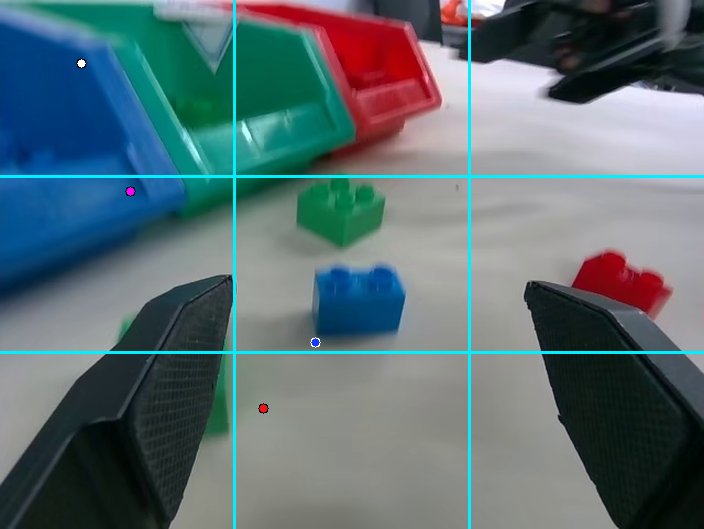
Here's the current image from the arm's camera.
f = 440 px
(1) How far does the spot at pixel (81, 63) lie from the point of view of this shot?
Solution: 17.3cm.
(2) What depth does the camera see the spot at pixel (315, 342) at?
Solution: 15.8cm.
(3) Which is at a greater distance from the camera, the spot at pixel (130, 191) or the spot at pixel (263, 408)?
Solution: The spot at pixel (130, 191).
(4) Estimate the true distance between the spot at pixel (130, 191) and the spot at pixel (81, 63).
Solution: 6.3cm.
